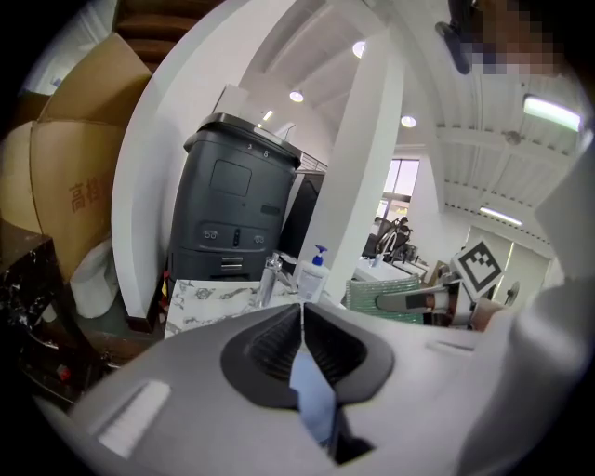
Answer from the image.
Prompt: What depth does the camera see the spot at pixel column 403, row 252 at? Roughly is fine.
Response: Its depth is about 2.5 metres.

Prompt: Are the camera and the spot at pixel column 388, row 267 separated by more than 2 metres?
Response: no

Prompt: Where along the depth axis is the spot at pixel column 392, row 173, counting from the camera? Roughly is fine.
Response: I'd say 4.6 metres.

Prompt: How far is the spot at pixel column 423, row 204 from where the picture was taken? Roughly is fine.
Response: About 3.7 metres.

